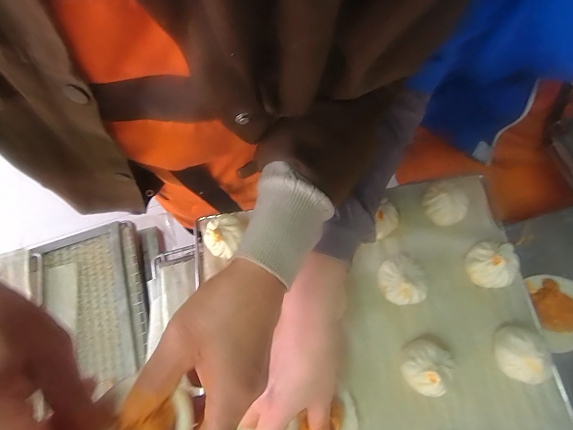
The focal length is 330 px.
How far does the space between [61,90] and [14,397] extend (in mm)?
167

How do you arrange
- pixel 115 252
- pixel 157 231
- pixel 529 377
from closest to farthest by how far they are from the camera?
pixel 529 377 < pixel 115 252 < pixel 157 231

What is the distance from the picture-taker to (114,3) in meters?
0.164

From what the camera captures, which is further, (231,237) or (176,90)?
(231,237)

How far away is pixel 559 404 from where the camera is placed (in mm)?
340

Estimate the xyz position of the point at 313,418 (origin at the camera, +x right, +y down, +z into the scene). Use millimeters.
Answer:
(25, 192, 308)

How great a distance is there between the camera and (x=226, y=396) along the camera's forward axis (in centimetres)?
18.3

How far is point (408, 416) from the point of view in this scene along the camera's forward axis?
13.67 inches

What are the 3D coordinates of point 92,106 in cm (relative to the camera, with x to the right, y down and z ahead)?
(-12.5, -7.0, 21.1)

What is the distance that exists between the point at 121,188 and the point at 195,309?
0.204 meters

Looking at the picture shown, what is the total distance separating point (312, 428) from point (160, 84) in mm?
322

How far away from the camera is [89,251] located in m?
0.477

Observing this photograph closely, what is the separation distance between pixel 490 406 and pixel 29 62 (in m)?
0.485

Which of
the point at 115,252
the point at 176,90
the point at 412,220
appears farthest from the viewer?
the point at 115,252

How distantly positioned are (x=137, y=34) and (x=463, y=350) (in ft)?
1.365

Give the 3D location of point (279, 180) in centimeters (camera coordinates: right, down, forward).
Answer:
(-0.5, -2.4, 22.7)

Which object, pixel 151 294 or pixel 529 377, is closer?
pixel 529 377

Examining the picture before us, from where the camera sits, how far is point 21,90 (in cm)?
19.9

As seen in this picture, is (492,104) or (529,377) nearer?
(529,377)

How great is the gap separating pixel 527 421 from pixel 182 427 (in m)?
0.352

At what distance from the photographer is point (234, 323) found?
0.618 ft

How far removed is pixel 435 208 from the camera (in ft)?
1.301

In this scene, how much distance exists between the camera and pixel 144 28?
178 mm
